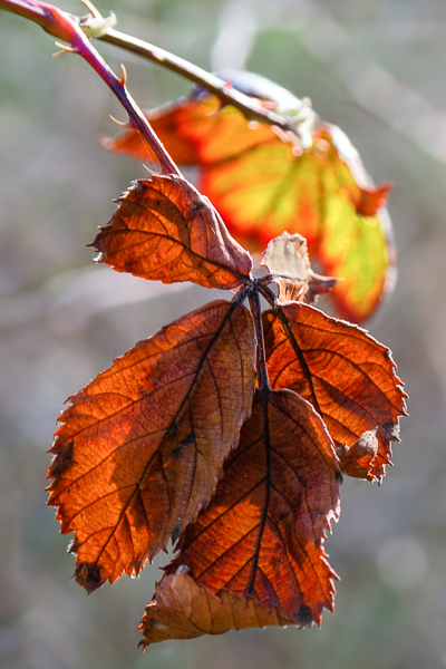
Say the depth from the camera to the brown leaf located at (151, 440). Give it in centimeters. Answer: 17.9 cm
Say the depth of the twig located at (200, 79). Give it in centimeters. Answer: 20.3 cm
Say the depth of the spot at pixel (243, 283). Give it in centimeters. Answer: 18.2 cm
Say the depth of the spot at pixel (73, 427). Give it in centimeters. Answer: 17.9 cm
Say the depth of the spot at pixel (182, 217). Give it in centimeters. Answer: 17.9 cm
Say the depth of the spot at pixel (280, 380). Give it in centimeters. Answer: 18.9 cm
